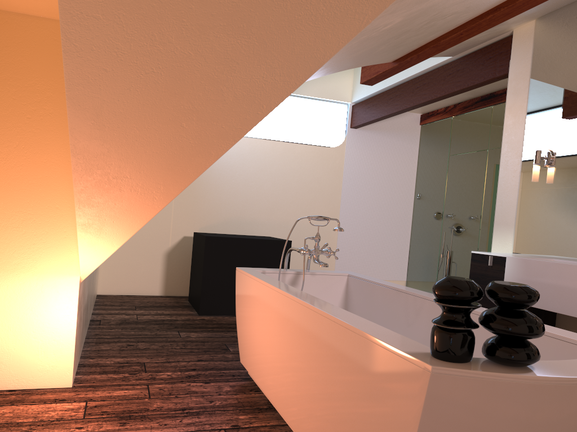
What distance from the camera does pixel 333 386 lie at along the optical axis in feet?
5.59

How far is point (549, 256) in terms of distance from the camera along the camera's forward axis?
326 cm

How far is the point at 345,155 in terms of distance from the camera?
6365 mm

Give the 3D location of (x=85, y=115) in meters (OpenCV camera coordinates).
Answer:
(-0.62, -0.37, 1.54)

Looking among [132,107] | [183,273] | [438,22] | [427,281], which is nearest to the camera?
[132,107]

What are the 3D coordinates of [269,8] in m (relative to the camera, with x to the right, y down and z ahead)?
(-0.05, -0.58, 1.26)

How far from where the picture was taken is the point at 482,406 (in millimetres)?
1188

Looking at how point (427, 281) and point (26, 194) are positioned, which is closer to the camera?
point (26, 194)

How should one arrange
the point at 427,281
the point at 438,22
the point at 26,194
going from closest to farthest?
the point at 438,22
the point at 26,194
the point at 427,281

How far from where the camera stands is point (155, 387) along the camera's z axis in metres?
2.77

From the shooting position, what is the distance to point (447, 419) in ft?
3.97

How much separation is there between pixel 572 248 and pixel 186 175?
2.48 m

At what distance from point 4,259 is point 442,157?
5.08 meters

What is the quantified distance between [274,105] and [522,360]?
1.01 meters

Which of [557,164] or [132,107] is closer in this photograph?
[132,107]

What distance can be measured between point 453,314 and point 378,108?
4.81 metres

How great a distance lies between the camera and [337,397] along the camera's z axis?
5.50ft

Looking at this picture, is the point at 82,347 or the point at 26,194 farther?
the point at 82,347

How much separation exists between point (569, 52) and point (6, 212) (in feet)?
11.5

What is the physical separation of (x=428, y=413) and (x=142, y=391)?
1.90m

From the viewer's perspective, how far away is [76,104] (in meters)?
1.49

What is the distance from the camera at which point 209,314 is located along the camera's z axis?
480 cm

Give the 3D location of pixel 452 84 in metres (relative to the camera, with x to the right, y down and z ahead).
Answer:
(1.46, -1.35, 4.43)
